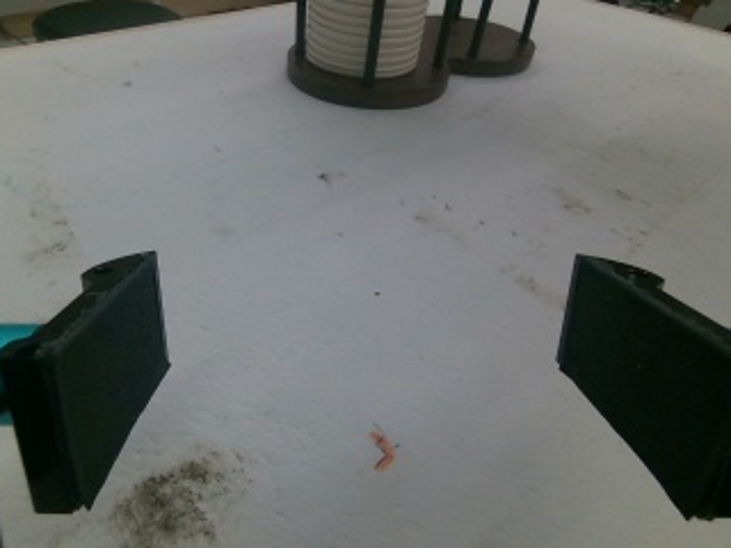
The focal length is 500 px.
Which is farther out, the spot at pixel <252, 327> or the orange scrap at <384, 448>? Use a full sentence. Depth comparison of the spot at pixel <252, 327> and the orange scrap at <384, 448>: the farther is the spot at pixel <252, 327>.
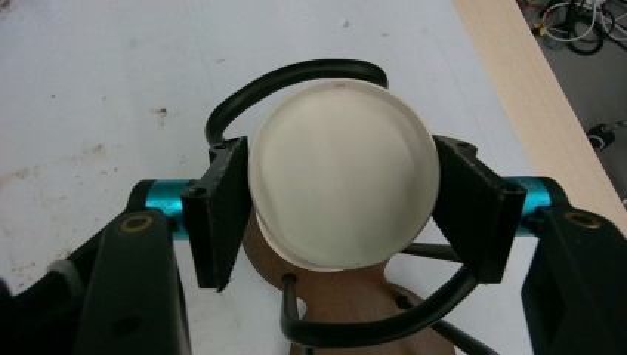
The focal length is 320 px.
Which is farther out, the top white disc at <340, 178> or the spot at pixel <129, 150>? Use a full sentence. Depth comparison of the top white disc at <340, 178> and the spot at pixel <129, 150>: the farther is the spot at pixel <129, 150>.
